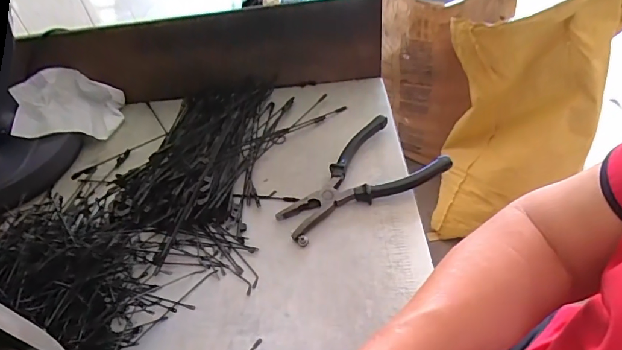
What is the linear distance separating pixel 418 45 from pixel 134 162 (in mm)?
850

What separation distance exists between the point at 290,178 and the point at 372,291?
0.15m

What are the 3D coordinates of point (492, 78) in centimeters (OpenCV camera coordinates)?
(43.2, -23.0, 95.4)

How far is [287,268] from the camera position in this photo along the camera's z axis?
36.0cm

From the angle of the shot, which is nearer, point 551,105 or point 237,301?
point 237,301

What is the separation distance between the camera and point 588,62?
850 millimetres

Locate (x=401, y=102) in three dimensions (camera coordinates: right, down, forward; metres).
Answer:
(0.282, -0.228, 1.250)

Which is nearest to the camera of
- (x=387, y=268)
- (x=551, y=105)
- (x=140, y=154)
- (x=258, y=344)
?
(x=258, y=344)

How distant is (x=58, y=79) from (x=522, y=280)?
56.7cm

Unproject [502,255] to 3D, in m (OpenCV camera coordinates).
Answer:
(0.129, 0.054, 0.272)

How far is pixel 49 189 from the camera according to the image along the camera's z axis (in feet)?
1.52

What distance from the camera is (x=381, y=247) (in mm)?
367

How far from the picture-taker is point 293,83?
0.55 meters

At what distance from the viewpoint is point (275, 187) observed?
0.43m

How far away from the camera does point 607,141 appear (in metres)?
1.62

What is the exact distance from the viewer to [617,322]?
0.21m

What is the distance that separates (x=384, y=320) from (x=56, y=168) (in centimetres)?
41.4

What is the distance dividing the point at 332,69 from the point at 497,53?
1.742ft

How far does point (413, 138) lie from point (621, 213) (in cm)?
115.2

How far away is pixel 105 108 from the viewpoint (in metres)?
0.54

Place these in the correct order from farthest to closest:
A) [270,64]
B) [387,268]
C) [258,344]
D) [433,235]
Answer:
[433,235] → [270,64] → [387,268] → [258,344]

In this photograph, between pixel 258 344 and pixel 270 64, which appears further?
pixel 270 64
